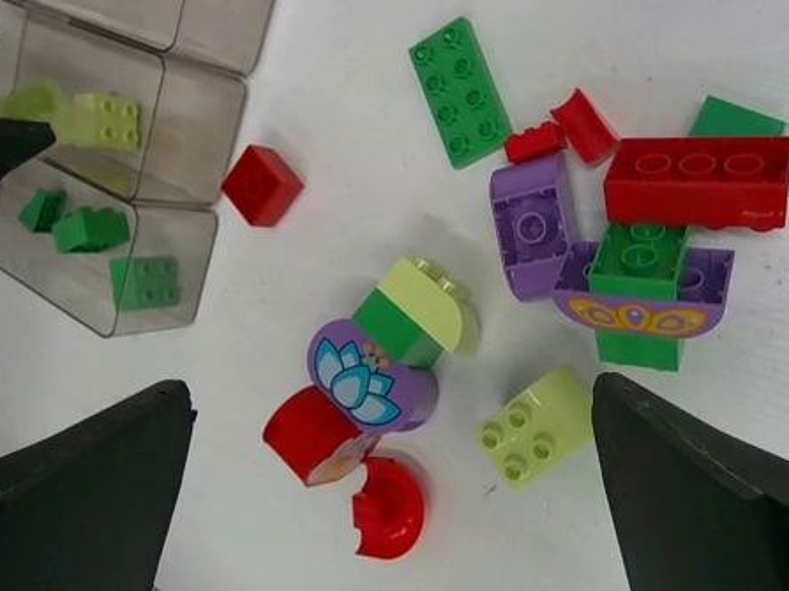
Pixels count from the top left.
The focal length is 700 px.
Which direction, right or left, would the purple brick at x=530, y=194 need to go to end up on the other side of the red cube at x=260, y=182 as seen by the camera?
Answer:
left
Which is nearer the right edge of the frame, the red cube at x=260, y=182 or the purple brick at x=530, y=194?
Answer:
the purple brick
